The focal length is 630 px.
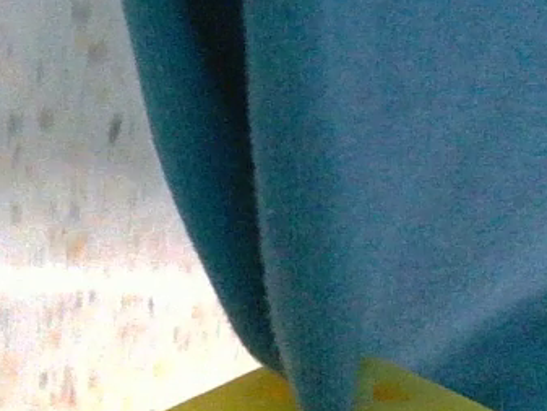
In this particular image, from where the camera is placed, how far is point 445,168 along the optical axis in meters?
0.130

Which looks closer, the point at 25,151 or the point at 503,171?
the point at 25,151

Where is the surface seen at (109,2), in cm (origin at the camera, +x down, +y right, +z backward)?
(-3.5, -2.8, -10.9)

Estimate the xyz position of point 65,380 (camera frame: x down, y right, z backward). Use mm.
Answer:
(36, -43, -136)

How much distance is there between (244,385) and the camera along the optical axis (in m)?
0.083

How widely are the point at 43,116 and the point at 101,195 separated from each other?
1.9 cm

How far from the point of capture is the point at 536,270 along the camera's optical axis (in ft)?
0.491

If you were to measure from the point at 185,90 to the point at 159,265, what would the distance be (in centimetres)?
4.6

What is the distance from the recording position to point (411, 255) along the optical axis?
13.2cm

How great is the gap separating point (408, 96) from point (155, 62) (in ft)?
0.162

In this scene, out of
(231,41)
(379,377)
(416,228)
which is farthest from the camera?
(416,228)

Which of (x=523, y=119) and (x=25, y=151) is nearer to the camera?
(x=25, y=151)

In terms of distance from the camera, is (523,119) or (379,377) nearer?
(379,377)

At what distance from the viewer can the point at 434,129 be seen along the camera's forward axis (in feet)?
0.415

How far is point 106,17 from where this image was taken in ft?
0.360

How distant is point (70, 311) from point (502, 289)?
0.095m

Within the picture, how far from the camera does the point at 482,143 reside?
0.435 ft

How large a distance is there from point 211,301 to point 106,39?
6.2 cm

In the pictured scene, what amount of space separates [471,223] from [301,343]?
2.57 inches

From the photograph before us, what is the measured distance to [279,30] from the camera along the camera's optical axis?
102 mm

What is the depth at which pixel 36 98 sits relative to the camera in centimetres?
11.0

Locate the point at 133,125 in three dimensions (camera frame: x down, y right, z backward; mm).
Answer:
(-15, -26, -120)

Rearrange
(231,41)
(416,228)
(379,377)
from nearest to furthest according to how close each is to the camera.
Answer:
1. (379,377)
2. (231,41)
3. (416,228)
